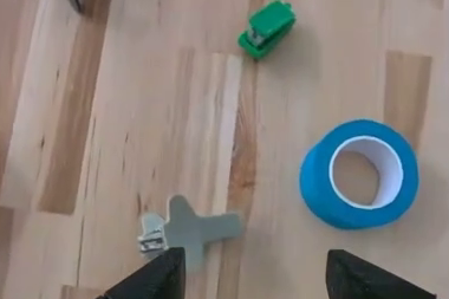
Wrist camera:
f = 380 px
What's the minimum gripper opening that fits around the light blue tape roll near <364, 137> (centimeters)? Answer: 6.5
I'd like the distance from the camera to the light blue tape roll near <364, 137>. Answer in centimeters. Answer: 21.7
